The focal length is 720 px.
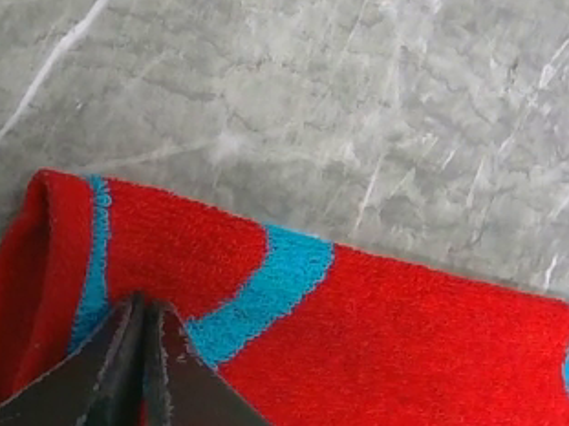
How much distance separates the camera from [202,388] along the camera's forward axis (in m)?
0.10

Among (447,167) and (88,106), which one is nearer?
(88,106)

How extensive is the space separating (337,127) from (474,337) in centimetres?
7.9

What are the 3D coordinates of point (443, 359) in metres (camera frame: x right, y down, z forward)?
(0.044, 0.041, 0.210)

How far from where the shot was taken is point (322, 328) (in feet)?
0.59

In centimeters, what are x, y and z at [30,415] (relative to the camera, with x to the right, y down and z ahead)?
(-3.0, 2.4, 8.1)

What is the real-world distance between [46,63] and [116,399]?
70mm

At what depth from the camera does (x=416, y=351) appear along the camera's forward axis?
20.2cm

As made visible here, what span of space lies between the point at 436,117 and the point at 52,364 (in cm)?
12.1

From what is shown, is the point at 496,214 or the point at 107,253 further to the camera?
the point at 496,214

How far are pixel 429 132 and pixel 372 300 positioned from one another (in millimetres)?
48

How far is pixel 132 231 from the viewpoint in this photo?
14.0cm

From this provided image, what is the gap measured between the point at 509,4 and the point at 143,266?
132mm

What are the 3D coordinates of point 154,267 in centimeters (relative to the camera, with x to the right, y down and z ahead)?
(-2.7, 1.1, 14.6)

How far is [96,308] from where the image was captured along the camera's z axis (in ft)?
0.45

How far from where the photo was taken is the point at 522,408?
0.24 m

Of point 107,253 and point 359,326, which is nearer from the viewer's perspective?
point 107,253

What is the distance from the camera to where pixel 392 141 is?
0.19m

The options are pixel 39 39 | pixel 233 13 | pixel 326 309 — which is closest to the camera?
pixel 39 39

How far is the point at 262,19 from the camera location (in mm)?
160

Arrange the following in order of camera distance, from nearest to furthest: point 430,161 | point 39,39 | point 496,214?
point 39,39 → point 430,161 → point 496,214

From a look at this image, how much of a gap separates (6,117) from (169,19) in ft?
0.13

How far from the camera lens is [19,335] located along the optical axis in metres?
0.13
